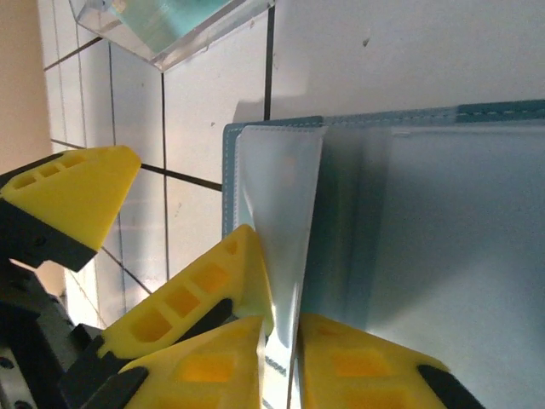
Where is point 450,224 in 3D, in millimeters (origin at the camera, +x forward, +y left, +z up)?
(87, -46, -4)

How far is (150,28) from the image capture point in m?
0.165

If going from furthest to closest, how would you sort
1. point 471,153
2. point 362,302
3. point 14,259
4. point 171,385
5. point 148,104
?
point 148,104 > point 14,259 > point 362,302 > point 471,153 > point 171,385

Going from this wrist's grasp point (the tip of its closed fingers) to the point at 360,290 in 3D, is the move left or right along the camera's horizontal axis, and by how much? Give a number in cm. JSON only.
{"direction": "right", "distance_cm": 2.7}

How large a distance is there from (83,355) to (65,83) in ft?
1.334

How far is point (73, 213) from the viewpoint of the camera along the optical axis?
0.577ft

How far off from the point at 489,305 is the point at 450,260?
0.043ft

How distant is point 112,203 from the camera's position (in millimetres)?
190

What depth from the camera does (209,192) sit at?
180 mm

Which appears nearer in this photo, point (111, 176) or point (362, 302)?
point (362, 302)

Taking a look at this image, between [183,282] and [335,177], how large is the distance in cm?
6.1

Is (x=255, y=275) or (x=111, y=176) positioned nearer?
(x=255, y=275)

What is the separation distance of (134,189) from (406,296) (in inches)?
8.90

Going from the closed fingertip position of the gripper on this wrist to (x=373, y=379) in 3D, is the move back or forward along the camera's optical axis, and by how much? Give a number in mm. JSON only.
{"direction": "back", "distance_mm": 34}

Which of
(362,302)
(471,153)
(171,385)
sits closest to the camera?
(171,385)

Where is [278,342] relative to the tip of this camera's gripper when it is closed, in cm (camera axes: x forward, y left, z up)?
(3.0, 0.0, -1.5)

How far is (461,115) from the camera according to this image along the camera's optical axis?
0.083 m

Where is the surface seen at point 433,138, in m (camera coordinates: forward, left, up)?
(0.089, -0.043, 0.019)

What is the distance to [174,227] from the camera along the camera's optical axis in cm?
21.6

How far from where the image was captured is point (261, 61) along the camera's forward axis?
0.449 feet

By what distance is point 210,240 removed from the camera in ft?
0.604

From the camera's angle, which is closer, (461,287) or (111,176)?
(461,287)

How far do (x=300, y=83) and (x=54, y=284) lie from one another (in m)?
0.677

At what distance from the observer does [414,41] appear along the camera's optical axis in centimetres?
9.0

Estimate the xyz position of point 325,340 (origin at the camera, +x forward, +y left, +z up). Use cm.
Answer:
(7.3, -1.2, -2.9)

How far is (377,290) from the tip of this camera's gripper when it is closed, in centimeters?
3.4

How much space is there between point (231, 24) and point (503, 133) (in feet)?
0.380
